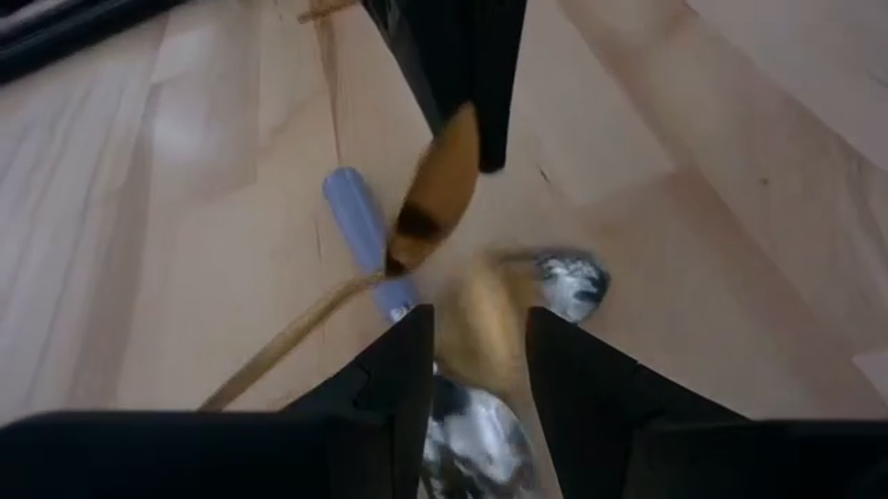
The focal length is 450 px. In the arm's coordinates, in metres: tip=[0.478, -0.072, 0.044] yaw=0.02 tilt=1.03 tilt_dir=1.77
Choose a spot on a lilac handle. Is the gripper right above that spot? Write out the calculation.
Lilac handle: at (357, 222)
Spot straight below the gripper: (518, 392)
Gap right in the picture ≈ -0.058 m
Gap up in the picture ≈ 0.072 m
Picture right, in the arm's axes = (cos(yaw), sin(yaw)) = (cos(0.02), sin(0.02)) = (1.000, 0.020)
Picture up, in the arm's axes = (-sin(yaw), cos(yaw)) = (-0.020, 1.000)
Move = gap right × picture right + gap up × picture up = -0.058 × (1.000, 0.020) + 0.072 × (-0.020, 1.000) = (-0.059, 0.071) m
New position = tip + move = (0.478, -0.072) + (-0.059, 0.071) = (0.419, -0.001) m
Length of the move = √((-0.059)² + 0.071²) = 0.092 m
Lined up (within 0.02 m)? 0.092 ≥ 0.02, so no
